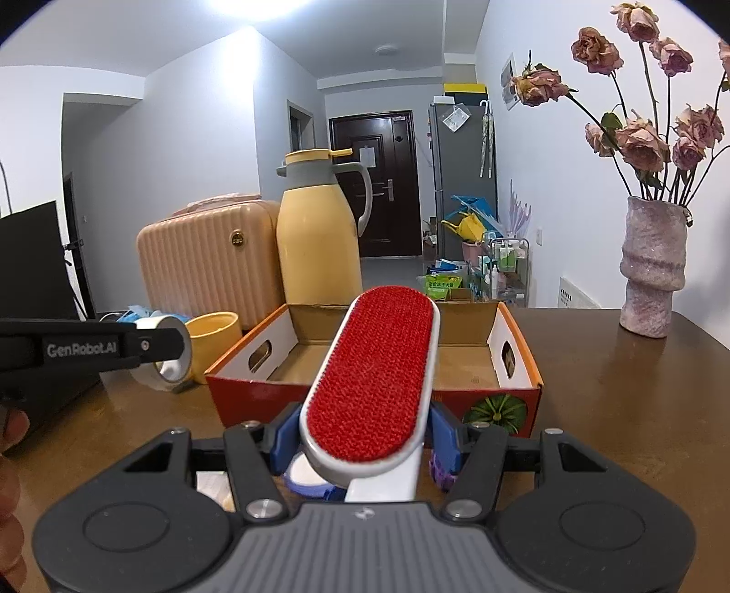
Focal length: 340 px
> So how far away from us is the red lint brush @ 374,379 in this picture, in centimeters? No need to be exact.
~14 cm
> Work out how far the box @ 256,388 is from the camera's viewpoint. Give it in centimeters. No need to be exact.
~31 cm
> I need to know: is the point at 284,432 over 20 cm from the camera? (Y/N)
N
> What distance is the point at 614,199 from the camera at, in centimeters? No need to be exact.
~84 cm
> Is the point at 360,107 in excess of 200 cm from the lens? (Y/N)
Y
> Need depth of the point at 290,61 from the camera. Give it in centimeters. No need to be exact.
~287 cm
